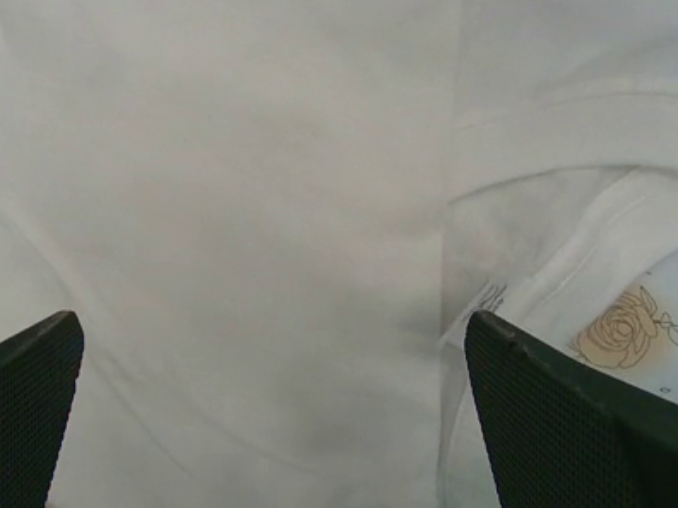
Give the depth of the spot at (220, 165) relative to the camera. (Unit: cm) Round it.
23
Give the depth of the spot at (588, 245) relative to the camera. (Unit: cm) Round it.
23
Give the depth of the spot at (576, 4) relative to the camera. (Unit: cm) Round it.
23
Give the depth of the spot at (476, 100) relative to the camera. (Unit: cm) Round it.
23
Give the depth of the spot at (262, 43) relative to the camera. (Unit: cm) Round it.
23
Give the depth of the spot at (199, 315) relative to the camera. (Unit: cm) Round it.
23
